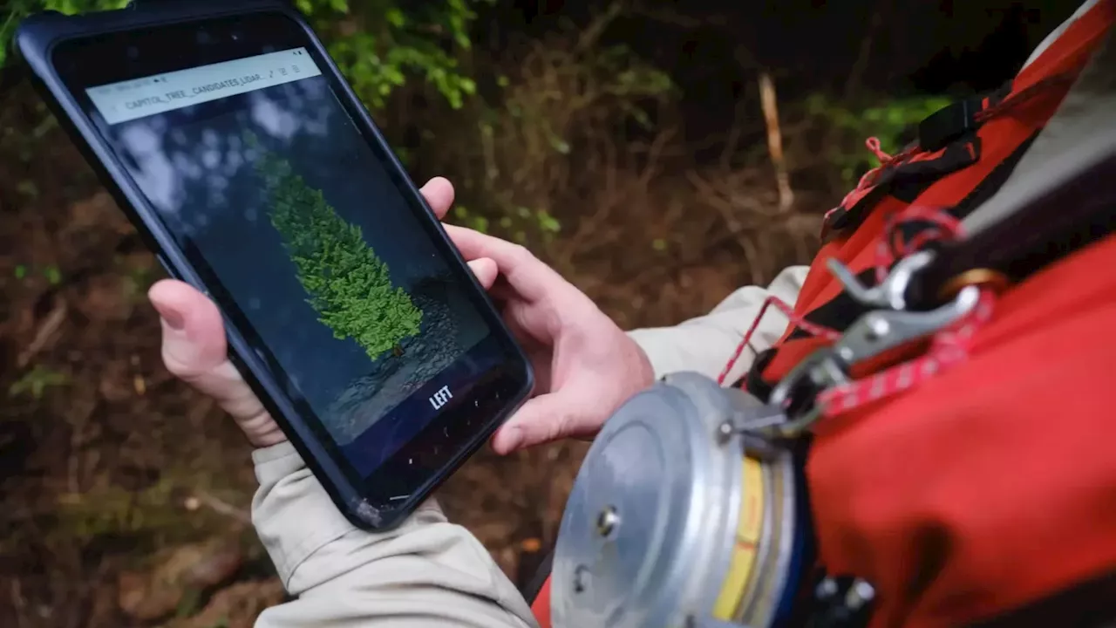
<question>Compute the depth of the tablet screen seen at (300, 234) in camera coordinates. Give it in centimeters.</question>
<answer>35.0 centimeters</answer>
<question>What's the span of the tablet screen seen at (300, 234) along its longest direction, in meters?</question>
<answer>0.190 meters</answer>
